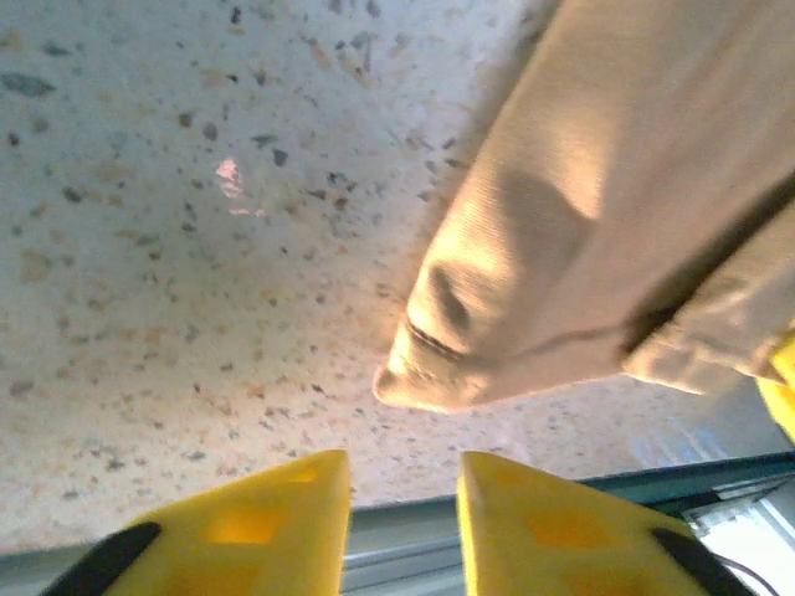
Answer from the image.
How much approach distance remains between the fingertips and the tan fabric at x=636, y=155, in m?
0.026 m
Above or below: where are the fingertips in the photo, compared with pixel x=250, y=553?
above
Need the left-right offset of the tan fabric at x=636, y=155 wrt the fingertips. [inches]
1.7 in right
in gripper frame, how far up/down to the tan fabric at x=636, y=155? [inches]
2.2 in up
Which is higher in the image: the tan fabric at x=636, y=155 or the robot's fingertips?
the tan fabric at x=636, y=155
